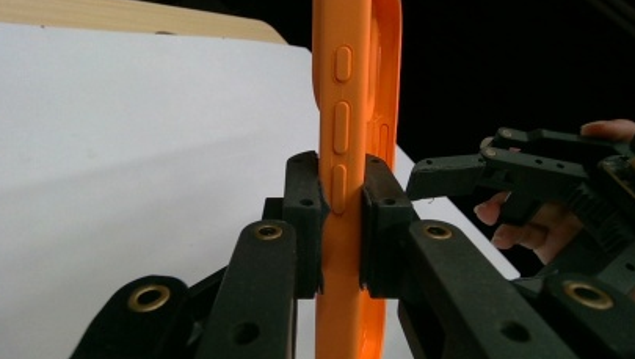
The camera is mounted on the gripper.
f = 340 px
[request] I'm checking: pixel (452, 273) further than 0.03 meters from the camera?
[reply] Yes.
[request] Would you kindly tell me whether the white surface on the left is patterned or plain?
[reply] Plain, with no pattern
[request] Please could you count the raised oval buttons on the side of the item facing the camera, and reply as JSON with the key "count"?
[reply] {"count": 3}
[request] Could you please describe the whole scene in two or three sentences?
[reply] A black gripper is holding an orange phone case upright between its jaws, with the side buttons facing the camera. Behind it is a white surface with a pale wooden edge at the upper left, and the background beyond is dark. On the right, part of a hand can be seen next to another black gripper.
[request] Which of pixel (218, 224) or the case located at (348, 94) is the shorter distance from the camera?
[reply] The case located at (348, 94).
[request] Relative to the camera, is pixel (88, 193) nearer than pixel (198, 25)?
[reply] Yes.
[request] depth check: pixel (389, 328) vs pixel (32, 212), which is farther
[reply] Pixel (389, 328).
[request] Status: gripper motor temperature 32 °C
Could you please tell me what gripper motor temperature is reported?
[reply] The reported gripper motor temperature is 32 °C.
